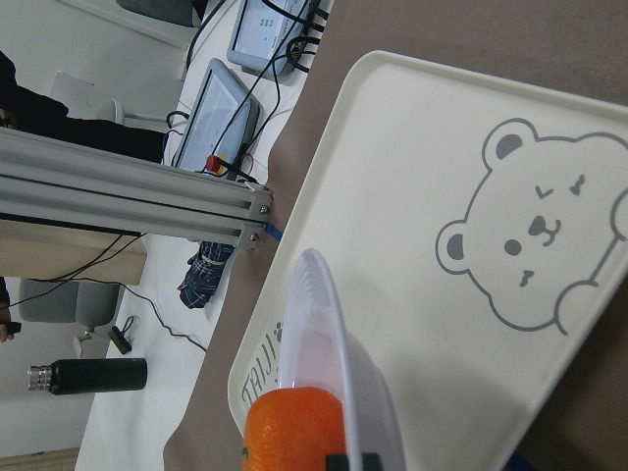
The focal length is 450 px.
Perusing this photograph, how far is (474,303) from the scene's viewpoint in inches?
10.96

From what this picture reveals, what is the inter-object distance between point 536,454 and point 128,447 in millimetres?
1022

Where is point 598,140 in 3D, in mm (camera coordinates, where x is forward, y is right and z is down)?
(236, 147, -49)

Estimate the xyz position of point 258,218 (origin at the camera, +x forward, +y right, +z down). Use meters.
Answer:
(0.474, -0.059, -0.017)

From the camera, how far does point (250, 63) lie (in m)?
0.74

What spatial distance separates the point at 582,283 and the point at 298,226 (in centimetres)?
25.2

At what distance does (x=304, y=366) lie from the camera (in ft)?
0.85

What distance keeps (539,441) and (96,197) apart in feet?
1.20

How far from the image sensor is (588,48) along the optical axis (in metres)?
0.25

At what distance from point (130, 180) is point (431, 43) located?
0.893 ft

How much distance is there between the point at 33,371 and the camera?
0.89 meters

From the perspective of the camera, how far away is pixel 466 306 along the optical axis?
282 mm

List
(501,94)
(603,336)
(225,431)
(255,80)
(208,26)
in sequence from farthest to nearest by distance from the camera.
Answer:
(208,26)
(255,80)
(225,431)
(501,94)
(603,336)

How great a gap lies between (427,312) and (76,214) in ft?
0.97

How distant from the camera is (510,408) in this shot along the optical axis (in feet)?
0.82

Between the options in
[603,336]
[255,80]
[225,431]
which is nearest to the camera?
[603,336]

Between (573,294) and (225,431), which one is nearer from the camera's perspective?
(573,294)

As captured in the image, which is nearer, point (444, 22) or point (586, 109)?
point (586, 109)

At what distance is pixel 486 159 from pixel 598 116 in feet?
0.22

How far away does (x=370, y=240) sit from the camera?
0.36 meters

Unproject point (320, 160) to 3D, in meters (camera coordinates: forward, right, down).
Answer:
(0.413, 0.005, -0.067)

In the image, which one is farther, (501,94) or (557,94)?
(501,94)

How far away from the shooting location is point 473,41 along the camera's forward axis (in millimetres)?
307
